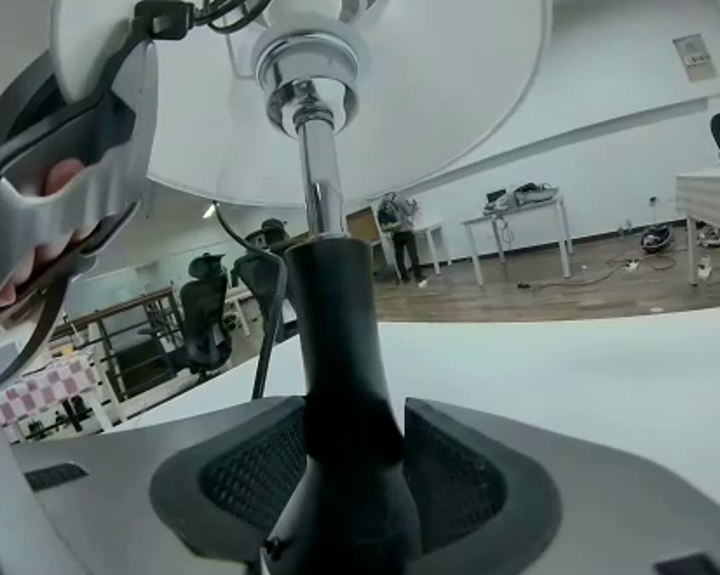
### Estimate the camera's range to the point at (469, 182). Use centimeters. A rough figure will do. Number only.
381

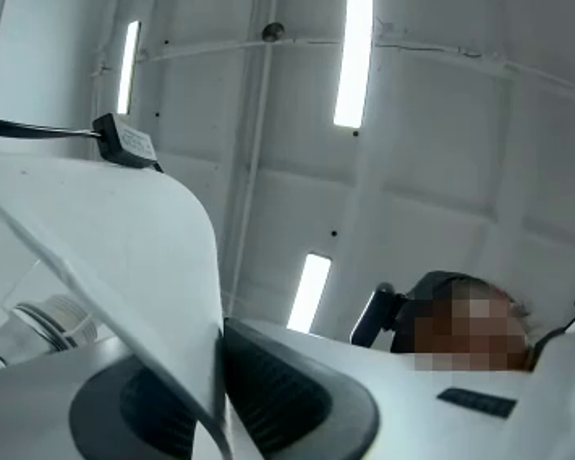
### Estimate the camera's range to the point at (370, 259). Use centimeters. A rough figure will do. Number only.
275

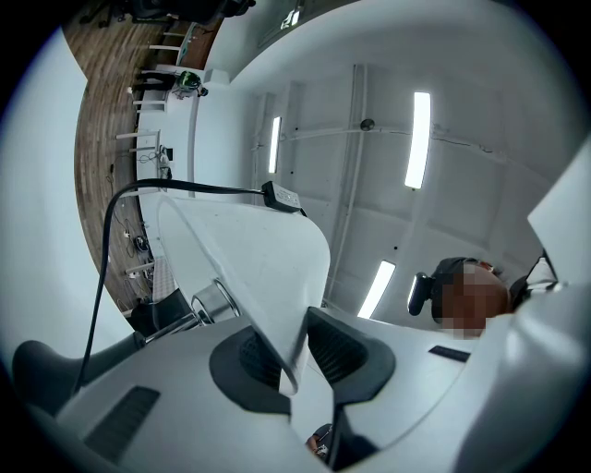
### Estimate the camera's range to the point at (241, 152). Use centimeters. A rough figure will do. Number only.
348

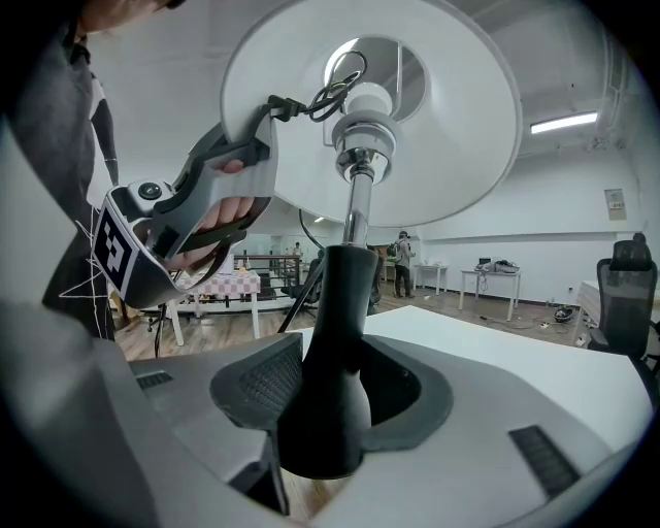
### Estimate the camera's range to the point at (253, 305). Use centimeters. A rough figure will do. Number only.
165

